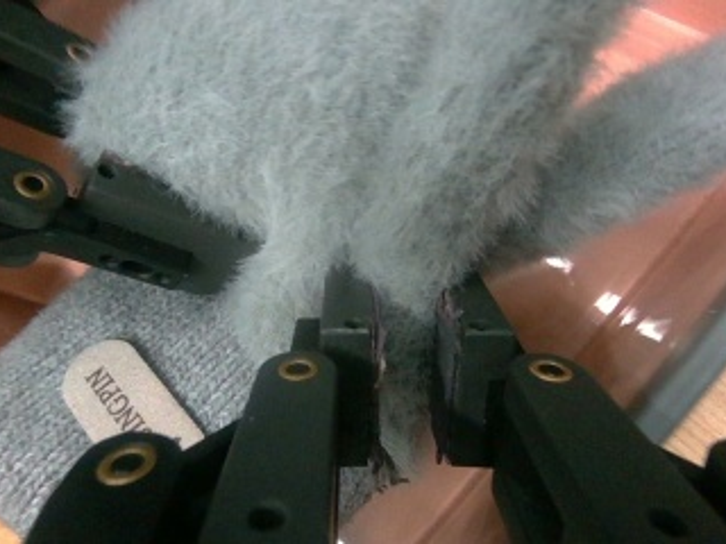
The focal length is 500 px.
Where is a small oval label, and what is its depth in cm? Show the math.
Location: (125, 400)
Opposite edges: (89, 438), (159, 381)
Apparent size = sqrt((159 - 89)^2 + (438 - 381)^2) = 90 px
Actual size: about 1.9 cm
Distance from the camera = focal length * actual size / apparent size = 500 * 1.9 / 90 = 10.6 cm
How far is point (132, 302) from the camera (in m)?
0.116
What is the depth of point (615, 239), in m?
0.159
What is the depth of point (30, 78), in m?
0.101
